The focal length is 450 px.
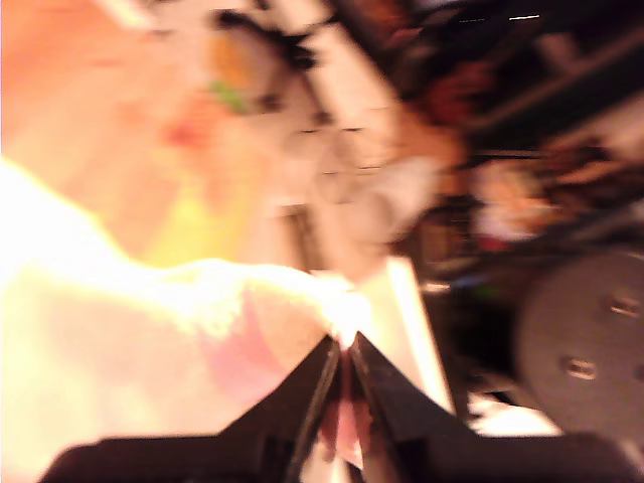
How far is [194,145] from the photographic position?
20.28 inches

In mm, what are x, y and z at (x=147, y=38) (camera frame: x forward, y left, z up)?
(534, 217, 248)

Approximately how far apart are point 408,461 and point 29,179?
0.40 meters

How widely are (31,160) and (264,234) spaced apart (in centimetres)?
23.9

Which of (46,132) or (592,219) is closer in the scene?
(592,219)

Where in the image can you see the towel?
(151,331)

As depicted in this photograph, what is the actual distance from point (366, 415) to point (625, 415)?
0.320 ft

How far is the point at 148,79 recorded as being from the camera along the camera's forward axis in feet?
1.66

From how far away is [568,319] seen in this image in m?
0.15

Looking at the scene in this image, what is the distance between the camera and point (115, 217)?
40.4cm

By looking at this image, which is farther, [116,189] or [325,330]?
[116,189]

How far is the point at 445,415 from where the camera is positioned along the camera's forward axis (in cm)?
8.6

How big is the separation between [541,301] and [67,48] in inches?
19.13

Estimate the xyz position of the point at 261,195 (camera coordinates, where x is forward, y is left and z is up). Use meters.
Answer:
(0.558, 0.089, 0.068)

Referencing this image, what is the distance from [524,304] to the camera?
0.15 m

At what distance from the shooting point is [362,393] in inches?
4.05

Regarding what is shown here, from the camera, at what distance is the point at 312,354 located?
113 mm

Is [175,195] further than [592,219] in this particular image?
Yes
